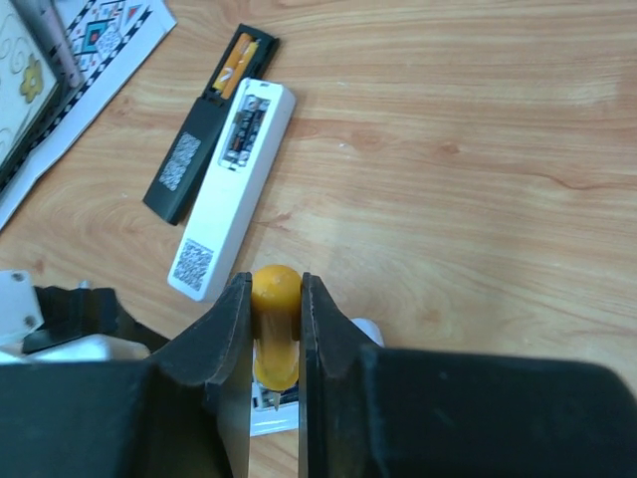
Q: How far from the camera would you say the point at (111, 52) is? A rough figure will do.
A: 371 millimeters.
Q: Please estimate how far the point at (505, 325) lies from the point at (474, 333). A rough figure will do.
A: 15 millimeters.
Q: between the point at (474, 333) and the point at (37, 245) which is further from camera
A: The point at (37, 245).
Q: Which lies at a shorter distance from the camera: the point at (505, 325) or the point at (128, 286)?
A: The point at (505, 325).
